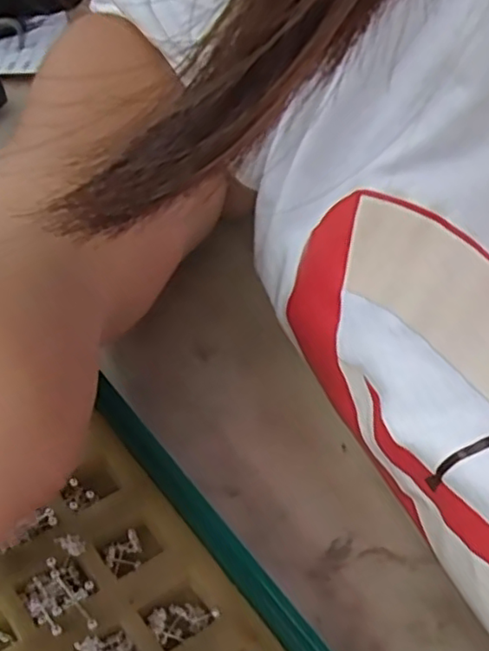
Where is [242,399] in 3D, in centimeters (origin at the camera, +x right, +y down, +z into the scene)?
(-0.1, 2.9, 24.5)

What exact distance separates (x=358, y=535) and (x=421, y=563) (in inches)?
0.88

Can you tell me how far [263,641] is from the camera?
0.17 m

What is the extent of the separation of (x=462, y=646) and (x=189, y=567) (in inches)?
3.59

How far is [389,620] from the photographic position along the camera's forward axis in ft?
0.66

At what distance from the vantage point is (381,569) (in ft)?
0.70

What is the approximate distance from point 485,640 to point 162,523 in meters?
0.11

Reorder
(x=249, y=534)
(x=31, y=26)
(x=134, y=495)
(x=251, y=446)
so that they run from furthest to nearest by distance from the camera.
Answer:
(x=31, y=26), (x=251, y=446), (x=249, y=534), (x=134, y=495)

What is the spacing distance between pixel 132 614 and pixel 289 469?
8.8 cm

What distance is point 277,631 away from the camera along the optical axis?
0.552 feet

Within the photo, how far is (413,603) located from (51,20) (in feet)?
1.61

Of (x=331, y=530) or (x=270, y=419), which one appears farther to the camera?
(x=270, y=419)

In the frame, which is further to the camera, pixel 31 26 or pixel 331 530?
pixel 31 26

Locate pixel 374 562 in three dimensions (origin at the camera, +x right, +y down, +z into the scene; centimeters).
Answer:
(4.4, 8.0, 21.5)

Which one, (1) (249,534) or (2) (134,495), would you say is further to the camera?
(1) (249,534)

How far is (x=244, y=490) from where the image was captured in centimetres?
22.7

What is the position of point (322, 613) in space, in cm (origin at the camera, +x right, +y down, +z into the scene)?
(2.5, 9.1, 19.8)

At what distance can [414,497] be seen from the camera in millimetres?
206

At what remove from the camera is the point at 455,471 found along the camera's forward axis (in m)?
0.17

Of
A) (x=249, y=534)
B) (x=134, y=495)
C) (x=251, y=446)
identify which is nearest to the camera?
(x=134, y=495)

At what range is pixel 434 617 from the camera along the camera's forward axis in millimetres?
203

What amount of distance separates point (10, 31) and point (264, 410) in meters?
0.39

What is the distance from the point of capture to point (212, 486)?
22.4 centimetres
